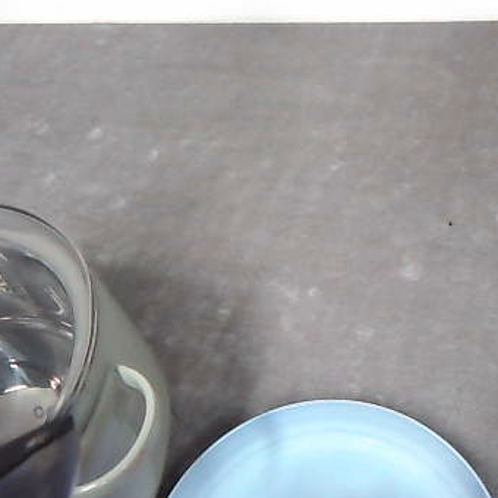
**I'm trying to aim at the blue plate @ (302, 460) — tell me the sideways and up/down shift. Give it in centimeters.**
0.5 centimetres left; 16.9 centimetres down

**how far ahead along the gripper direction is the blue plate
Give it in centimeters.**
23.6 centimetres

